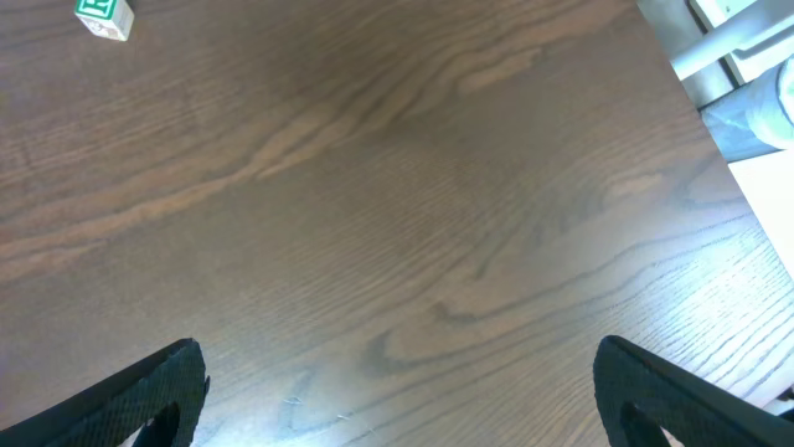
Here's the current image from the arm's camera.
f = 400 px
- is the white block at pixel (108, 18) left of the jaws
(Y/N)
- Y.
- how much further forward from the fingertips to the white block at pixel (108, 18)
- 31.5 cm more.
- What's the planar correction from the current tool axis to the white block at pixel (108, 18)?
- It's 24.9 cm to the left and 8.8 cm up.
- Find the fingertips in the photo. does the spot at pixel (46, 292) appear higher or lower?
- The spot at pixel (46, 292) is higher in the photo.
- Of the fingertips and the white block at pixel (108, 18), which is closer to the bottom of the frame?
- The fingertips are nearer the bottom of the frame than the white block at pixel (108, 18).
